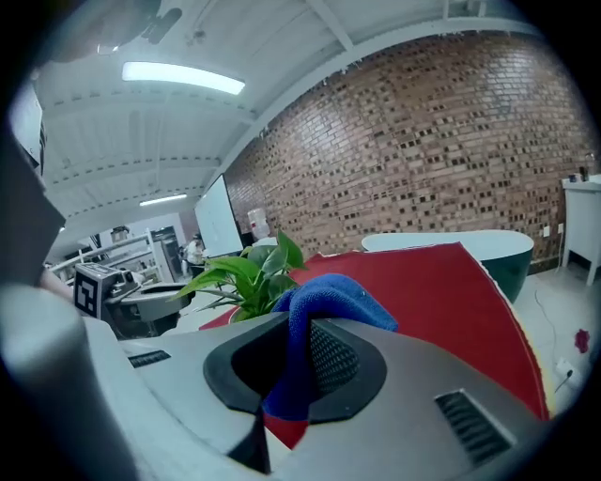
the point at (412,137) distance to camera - 1020 millimetres
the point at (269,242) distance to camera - 2444 millimetres
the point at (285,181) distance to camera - 2206 millimetres
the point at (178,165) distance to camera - 2848 millimetres
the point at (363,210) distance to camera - 1577 millimetres
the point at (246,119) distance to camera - 2210 millimetres
